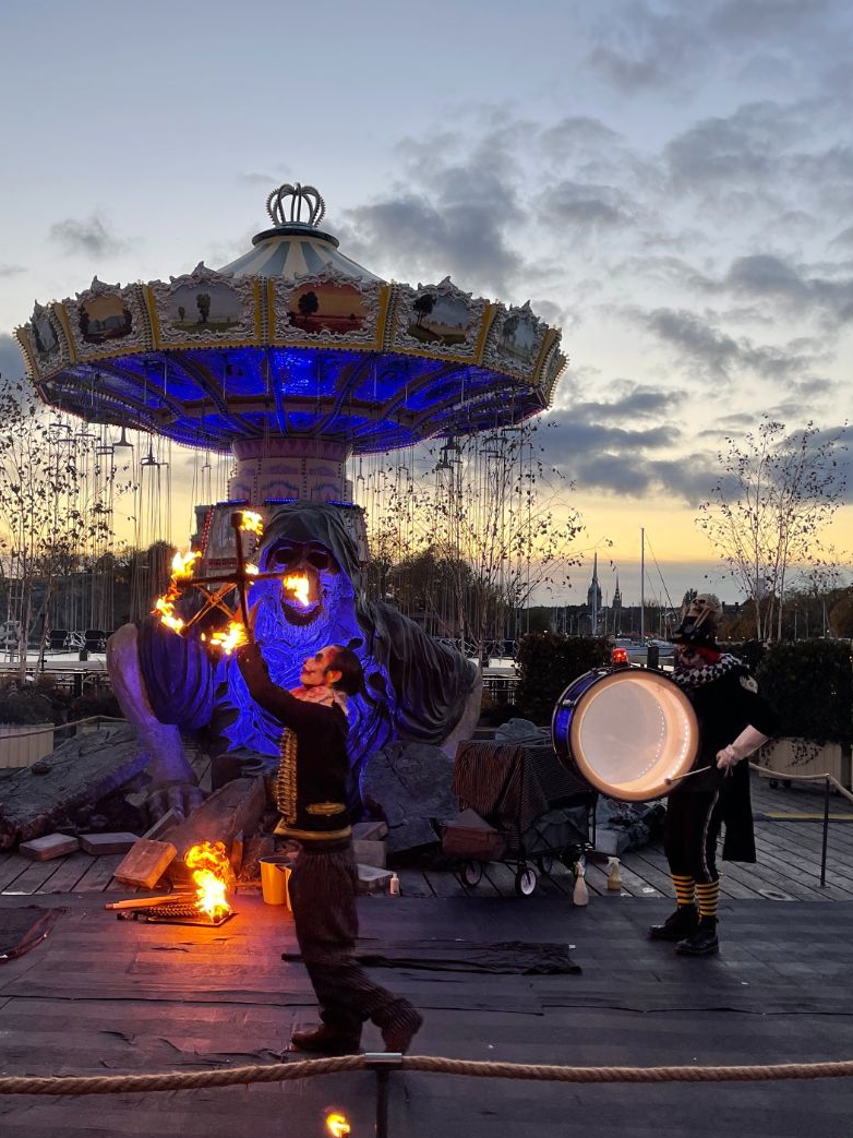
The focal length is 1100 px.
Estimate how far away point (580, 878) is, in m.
8.141
